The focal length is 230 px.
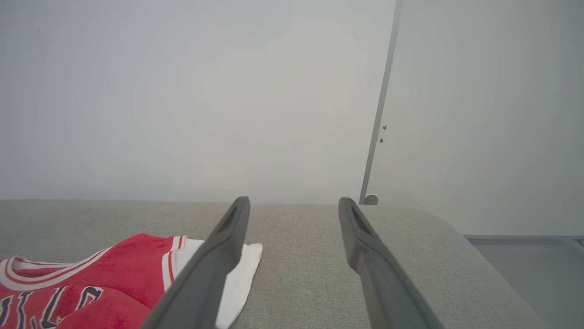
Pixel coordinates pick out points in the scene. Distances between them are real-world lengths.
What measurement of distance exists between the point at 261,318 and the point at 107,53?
61.3 cm

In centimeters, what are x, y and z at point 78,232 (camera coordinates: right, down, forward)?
(-35.1, 8.4, 35.5)

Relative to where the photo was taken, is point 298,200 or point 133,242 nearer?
point 133,242

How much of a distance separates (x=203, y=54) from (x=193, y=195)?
1.197ft

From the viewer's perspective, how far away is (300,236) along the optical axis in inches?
14.52

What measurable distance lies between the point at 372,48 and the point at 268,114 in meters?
0.272

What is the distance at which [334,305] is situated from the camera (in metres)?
0.263

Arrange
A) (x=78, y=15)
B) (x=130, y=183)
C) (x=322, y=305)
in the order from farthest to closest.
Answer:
(x=130, y=183), (x=78, y=15), (x=322, y=305)

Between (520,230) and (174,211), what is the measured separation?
1.137 metres

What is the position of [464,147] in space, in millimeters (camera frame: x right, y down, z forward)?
(498, -98, 649)

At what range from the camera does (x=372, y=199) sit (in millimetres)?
724

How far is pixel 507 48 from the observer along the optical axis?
0.527 meters

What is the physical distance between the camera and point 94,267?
263mm

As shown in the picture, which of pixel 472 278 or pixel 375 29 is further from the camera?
pixel 375 29

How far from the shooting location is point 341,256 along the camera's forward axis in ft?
1.091

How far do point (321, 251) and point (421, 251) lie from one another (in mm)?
165

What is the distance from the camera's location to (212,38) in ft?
1.547

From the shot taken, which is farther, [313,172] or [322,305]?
[313,172]

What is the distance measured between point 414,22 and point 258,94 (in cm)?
39.0

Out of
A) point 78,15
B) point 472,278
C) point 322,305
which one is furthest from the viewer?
point 78,15

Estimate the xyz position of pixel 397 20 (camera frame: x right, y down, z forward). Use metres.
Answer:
(0.219, -0.340, 0.468)

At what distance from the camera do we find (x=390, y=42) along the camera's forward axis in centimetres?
48.8

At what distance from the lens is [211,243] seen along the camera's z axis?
0.262 feet
